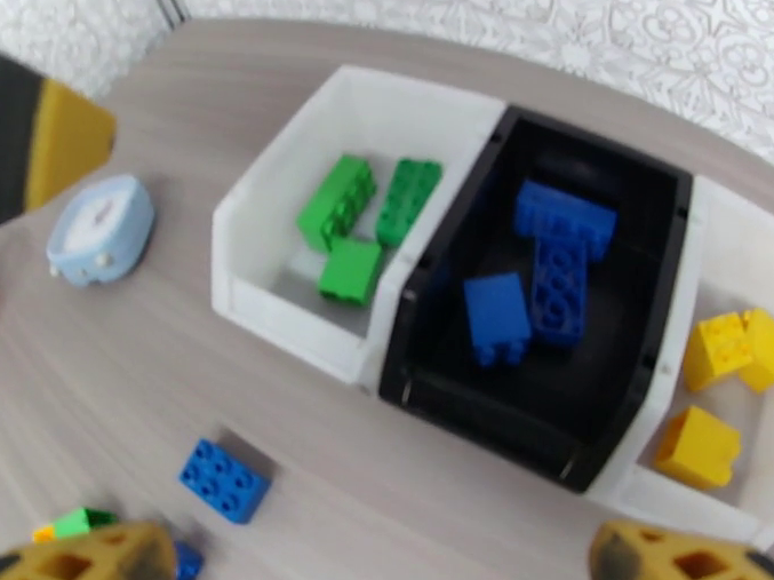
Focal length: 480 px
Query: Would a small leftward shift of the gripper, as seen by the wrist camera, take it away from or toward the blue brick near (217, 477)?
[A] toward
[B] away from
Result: A
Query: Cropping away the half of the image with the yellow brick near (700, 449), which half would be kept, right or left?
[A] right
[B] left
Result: B
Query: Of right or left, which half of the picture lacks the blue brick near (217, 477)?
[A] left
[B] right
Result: B
